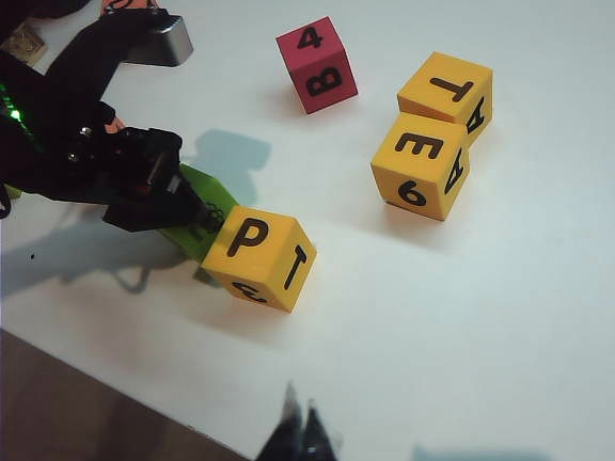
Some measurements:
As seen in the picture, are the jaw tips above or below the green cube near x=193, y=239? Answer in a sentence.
The jaw tips appear below the green cube near x=193, y=239 in the picture.

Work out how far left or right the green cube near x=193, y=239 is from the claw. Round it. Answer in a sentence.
Lining my fingers up with the green cube near x=193, y=239 takes a sideways move of 10 cm left.

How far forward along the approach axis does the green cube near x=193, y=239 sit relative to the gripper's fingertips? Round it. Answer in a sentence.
To be level with the green cube near x=193, y=239, the gripper must still advance 22 cm.

